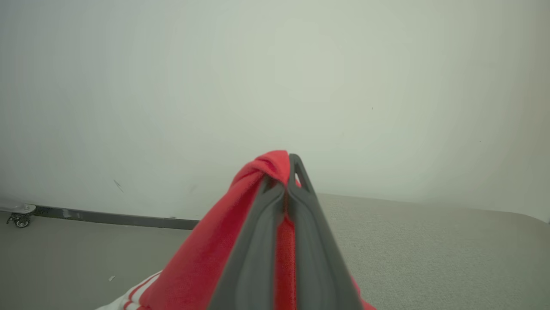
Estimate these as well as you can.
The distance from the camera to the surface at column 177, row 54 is 61.4 centimeters.
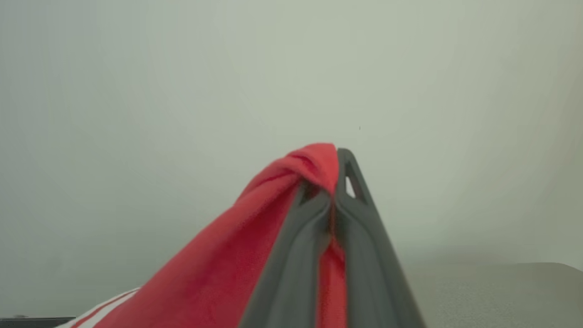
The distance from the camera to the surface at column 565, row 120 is 64.7 centimeters.
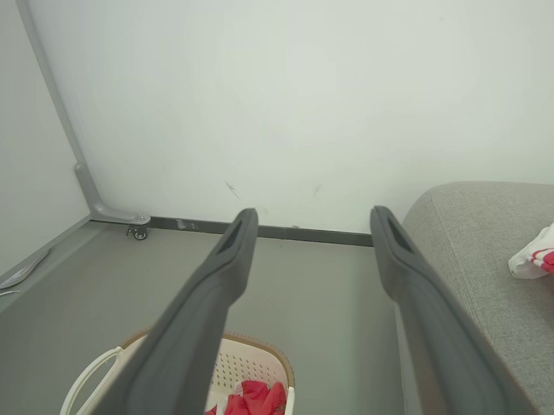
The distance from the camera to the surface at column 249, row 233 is 9.7 centimeters.
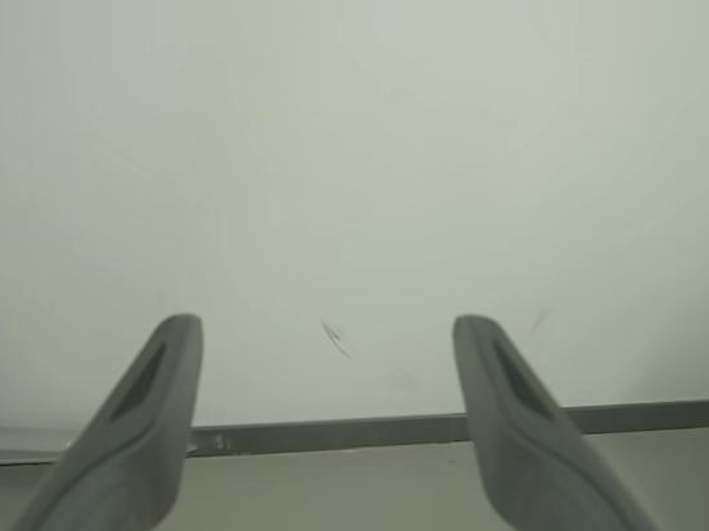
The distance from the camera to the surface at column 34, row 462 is 76.3 centimeters.
